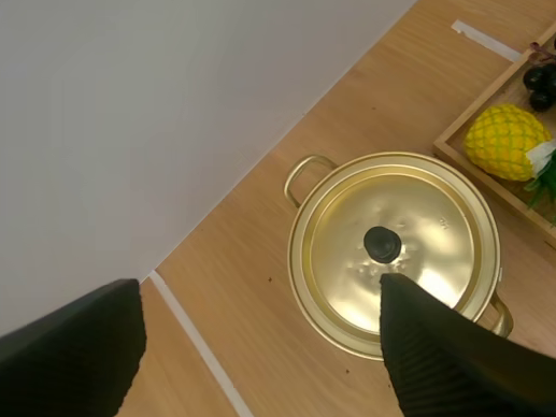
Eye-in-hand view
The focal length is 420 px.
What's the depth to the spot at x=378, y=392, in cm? 37 centimetres or so.
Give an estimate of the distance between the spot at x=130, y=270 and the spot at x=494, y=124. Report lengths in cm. approx 41 centimetres
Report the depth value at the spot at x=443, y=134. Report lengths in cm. I'd estimate 39 centimetres.
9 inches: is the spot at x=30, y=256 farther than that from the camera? yes
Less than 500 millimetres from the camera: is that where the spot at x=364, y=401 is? yes
